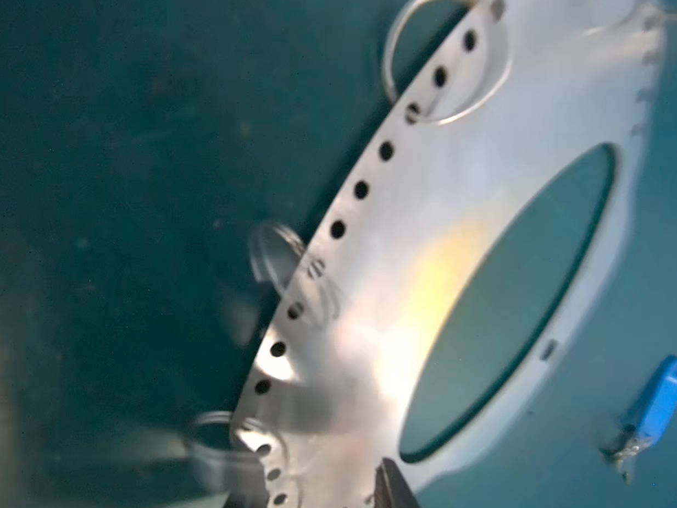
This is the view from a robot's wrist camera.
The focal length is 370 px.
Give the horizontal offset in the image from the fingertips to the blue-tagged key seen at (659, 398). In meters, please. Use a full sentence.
The arm's lateral step to align the jaws with the blue-tagged key seen at (659, 398) is 0.187m right.

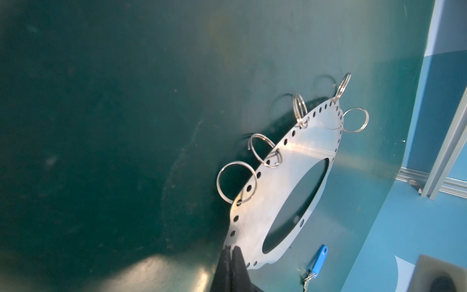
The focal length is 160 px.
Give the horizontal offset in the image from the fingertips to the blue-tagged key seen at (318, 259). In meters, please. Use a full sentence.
The arm's lateral step to align the jaws with the blue-tagged key seen at (318, 259) is 0.137m right.

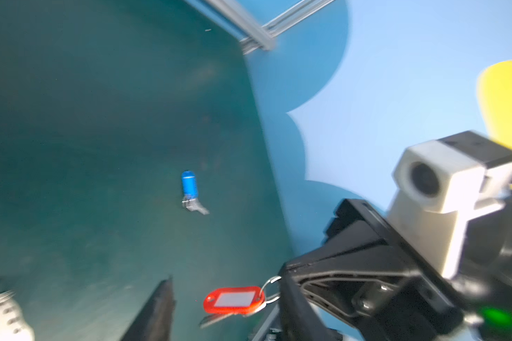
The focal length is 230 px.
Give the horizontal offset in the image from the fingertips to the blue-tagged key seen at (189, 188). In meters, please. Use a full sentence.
The arm's lateral step to align the jaws with the blue-tagged key seen at (189, 188) is 0.059m left.

